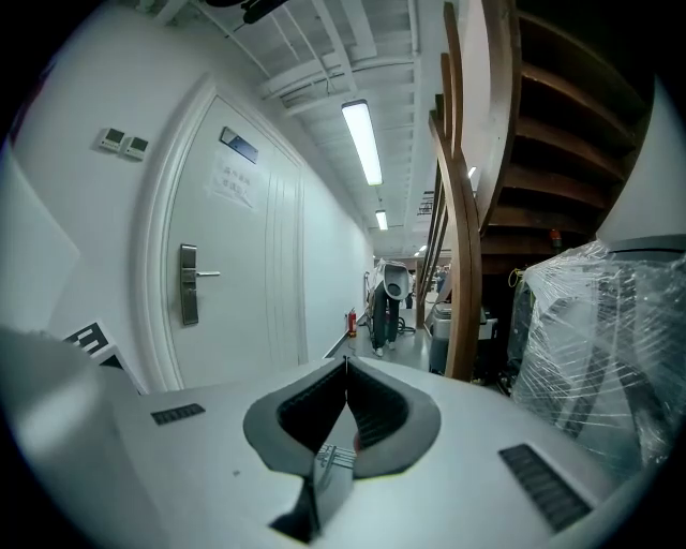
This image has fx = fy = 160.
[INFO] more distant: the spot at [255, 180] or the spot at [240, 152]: the spot at [255, 180]
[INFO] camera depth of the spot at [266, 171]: 1.08 meters
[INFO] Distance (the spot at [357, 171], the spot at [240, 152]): 2.17 meters
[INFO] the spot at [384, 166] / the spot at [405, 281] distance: 1.96 meters
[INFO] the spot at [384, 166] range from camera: 2.39 meters
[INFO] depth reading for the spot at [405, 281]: 2.07 meters
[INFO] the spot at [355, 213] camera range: 3.78 meters
